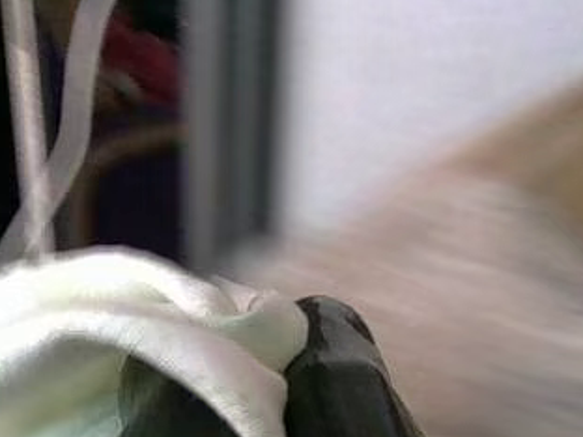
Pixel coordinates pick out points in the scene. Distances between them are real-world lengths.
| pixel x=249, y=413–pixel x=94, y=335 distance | 1.9 cm. |
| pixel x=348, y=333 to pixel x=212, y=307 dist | 1.6 cm. |
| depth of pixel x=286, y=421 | 6.7 cm. |
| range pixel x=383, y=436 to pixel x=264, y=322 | 1.8 cm. |
